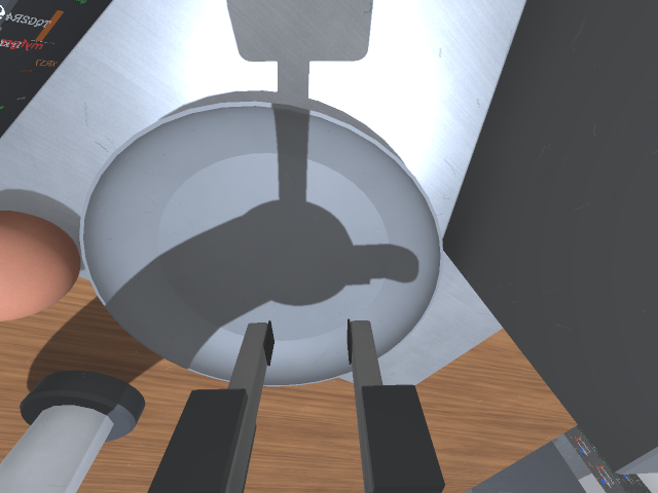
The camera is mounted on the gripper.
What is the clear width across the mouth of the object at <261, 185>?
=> 19.8 cm.
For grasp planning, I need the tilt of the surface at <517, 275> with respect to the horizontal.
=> 90°.
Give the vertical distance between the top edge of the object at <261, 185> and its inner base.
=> 2.4 cm.
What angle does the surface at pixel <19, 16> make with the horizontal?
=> 90°.
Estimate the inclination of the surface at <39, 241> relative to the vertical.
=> 1°.
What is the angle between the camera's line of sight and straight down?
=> 33°.
